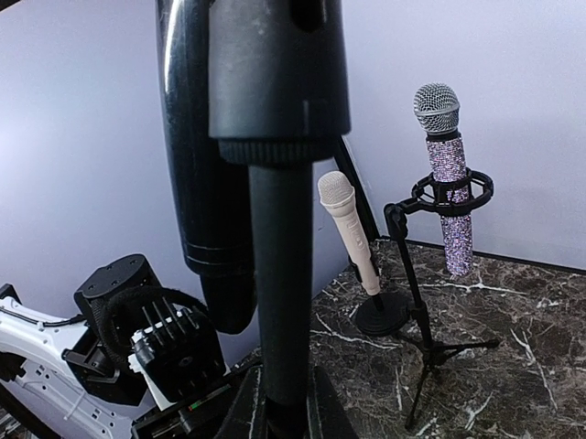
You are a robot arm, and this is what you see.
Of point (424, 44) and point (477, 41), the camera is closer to point (477, 41).
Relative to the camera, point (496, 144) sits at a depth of nineteen inches.
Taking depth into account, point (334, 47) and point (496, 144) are twenty-three inches apart.
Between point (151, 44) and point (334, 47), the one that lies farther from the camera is point (151, 44).
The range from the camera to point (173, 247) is twenty-four inches.
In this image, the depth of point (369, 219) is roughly thirty-five inches.
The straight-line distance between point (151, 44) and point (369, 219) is twenty-nine inches.
